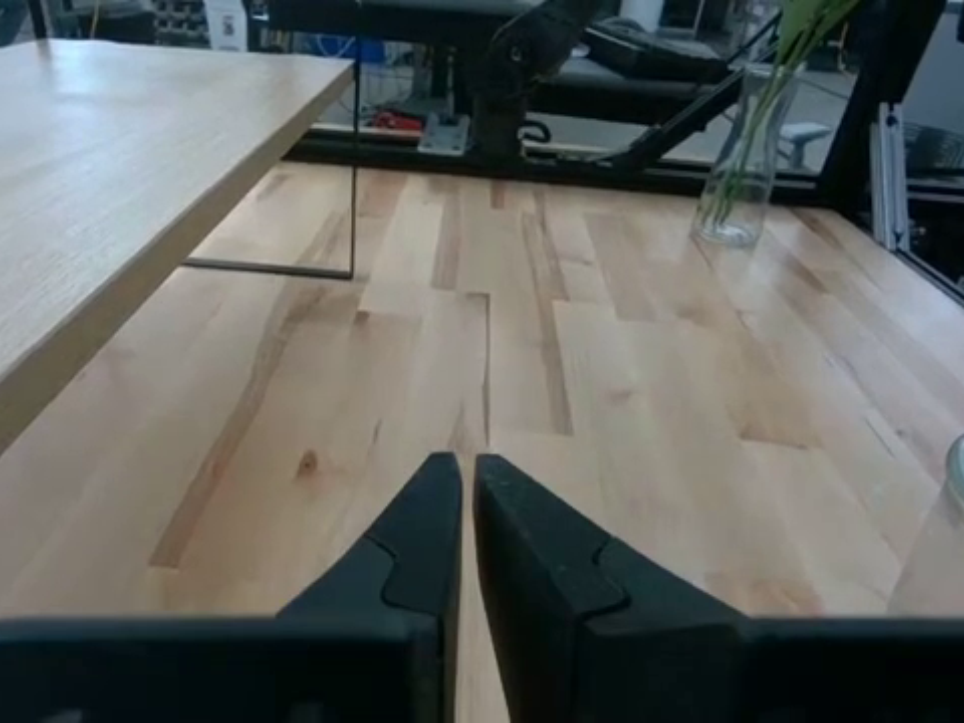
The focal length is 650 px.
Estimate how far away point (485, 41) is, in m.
0.631
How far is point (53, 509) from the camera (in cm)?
26.4
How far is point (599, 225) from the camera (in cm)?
57.6
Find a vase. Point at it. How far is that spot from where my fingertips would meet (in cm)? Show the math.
Where the fingertips would meet: at (469, 481), depth: about 11.0 cm
Vase: at (732, 201), depth: about 55.9 cm
Forward = object depth - fingertip depth = 55.9 - 11.0 = 44.9 cm
Right of the fingertips: about 26.9 cm
Down from the fingertips: about -16.2 cm
Straight-line distance = sqrt(forward^2 + right^2 + down^2) = sqrt(44.9^2 + 26.9^2 + (-16.2)^2) = 54.8 cm
